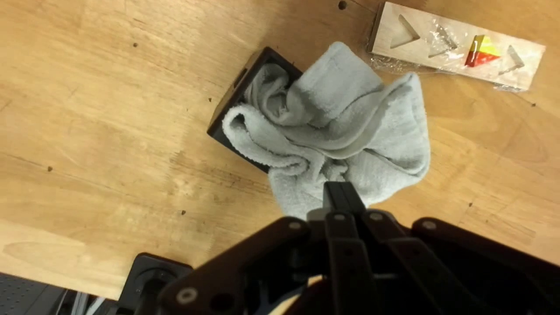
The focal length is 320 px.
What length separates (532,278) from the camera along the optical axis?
9.2cm

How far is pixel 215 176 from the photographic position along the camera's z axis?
1.273 feet

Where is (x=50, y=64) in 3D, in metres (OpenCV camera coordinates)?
(-0.236, -0.097, 0.328)

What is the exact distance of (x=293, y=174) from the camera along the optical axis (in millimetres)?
236

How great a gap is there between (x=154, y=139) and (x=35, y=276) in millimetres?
230

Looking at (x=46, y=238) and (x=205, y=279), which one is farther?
(x=46, y=238)

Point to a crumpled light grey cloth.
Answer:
[349,122]

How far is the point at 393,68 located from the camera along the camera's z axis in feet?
1.24

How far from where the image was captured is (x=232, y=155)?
1.259ft

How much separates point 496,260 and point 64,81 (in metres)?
0.39

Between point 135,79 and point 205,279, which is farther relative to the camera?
point 135,79

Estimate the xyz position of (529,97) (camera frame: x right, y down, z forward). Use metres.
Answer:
(0.322, -0.080, 0.417)

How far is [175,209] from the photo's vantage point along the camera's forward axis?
0.39 meters

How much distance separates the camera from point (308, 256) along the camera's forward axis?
122mm

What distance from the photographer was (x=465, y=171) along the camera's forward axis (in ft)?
1.43

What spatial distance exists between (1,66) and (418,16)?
1.429ft

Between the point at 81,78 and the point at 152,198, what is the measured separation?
15.2 centimetres
